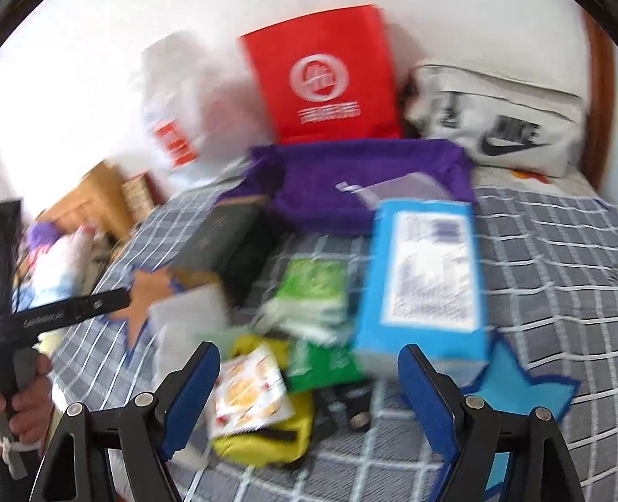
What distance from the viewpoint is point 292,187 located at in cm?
42.0

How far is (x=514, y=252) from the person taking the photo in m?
0.23

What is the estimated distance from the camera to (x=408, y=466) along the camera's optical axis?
130 mm

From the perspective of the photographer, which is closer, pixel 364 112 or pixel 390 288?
pixel 390 288

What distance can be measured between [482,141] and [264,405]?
456 mm

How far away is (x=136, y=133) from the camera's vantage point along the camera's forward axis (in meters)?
0.67

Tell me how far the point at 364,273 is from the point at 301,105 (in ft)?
1.06

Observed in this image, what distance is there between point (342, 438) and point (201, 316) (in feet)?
0.52

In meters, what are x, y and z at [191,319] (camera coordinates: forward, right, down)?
(0.223, -0.108, 0.061)

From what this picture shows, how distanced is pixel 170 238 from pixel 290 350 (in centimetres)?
33.1

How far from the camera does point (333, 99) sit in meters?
0.39

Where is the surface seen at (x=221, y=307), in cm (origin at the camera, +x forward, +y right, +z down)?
(24.0, -8.3, 5.2)

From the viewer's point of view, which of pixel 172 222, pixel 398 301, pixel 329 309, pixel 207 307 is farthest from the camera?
pixel 172 222

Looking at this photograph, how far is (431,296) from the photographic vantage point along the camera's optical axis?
6.56 inches

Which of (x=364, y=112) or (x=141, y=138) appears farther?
(x=141, y=138)

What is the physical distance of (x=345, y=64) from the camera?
0.34 m

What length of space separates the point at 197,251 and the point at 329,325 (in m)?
0.16

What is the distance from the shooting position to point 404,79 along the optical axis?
16.00 inches

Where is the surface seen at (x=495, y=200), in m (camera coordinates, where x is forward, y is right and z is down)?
(0.296, 0.255, -0.076)

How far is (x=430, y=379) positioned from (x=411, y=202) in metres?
0.20

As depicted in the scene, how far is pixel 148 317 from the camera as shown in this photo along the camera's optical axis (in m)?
0.30

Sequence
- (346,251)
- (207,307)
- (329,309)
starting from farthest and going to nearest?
(346,251), (207,307), (329,309)

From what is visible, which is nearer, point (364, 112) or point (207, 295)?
point (207, 295)
